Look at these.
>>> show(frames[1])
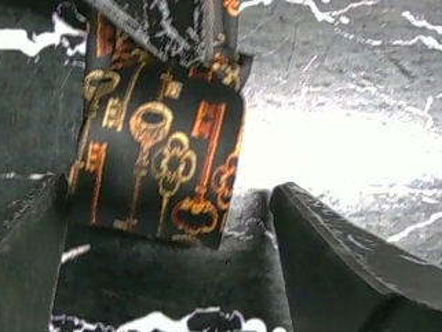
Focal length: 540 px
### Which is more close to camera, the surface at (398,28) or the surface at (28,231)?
The surface at (28,231).

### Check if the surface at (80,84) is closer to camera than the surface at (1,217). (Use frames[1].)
No.

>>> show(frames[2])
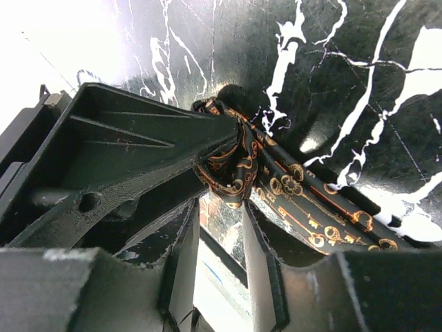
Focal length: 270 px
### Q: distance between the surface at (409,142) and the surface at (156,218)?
4.8 in.

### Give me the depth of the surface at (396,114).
3.4 in.

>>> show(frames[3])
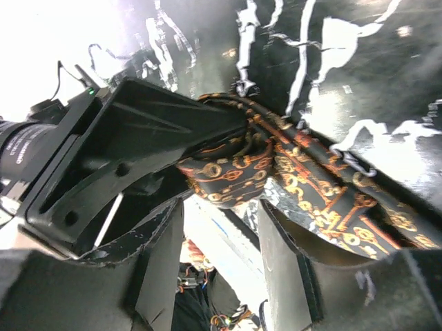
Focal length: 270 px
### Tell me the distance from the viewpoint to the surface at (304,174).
6.1 in.

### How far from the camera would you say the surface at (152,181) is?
7.0 in.

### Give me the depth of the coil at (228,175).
6.4 in.

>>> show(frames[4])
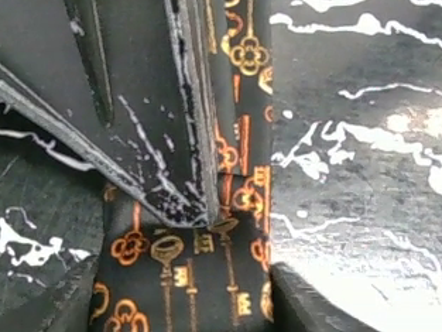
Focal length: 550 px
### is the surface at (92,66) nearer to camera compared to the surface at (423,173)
Yes.

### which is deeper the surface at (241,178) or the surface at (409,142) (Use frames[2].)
The surface at (241,178).

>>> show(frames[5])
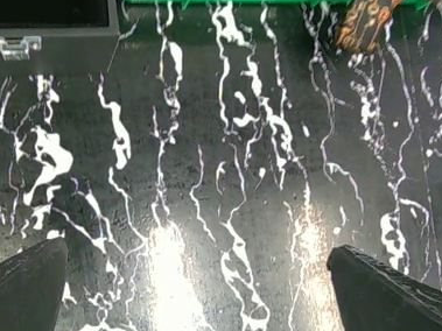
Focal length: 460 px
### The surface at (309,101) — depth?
16.8 in.

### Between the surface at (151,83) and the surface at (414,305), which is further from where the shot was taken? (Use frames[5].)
The surface at (151,83).

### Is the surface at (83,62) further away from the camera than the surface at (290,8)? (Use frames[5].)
No.

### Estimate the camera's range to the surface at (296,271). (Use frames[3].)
2.8 in.

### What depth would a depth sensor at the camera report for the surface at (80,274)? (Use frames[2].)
1.3 in.

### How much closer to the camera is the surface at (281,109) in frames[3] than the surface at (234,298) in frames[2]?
8.8 in.

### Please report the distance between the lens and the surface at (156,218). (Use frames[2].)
5.9 in.

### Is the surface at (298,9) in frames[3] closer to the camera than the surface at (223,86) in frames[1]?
Yes.

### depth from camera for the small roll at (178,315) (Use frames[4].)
4.7 in.

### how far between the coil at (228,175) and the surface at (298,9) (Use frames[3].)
3.6 in.

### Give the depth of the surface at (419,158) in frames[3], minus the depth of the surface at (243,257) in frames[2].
-6.6 in.

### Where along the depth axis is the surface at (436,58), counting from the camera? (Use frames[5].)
19.2 in.

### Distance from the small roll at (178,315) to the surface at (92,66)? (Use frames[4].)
2.3 in.

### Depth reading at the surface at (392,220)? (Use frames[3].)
5.1 in.

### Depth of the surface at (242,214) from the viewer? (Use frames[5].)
15.3 in.

